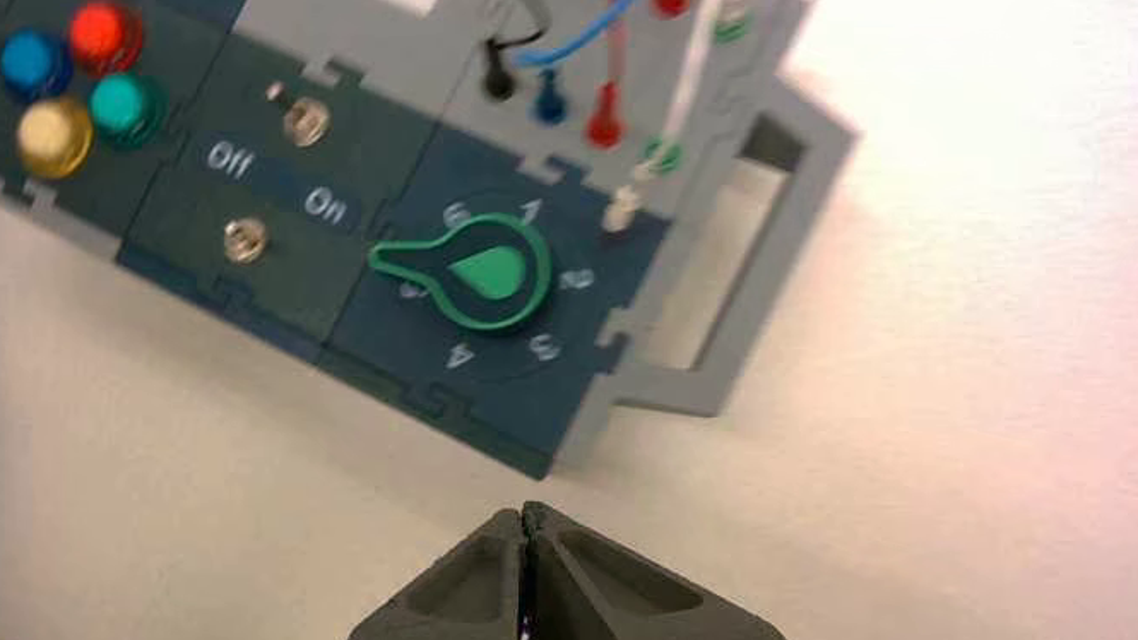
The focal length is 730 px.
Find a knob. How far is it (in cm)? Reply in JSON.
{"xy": [486, 272], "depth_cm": 26.0}
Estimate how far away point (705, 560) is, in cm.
34.9
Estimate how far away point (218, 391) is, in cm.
38.5
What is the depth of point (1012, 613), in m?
0.330
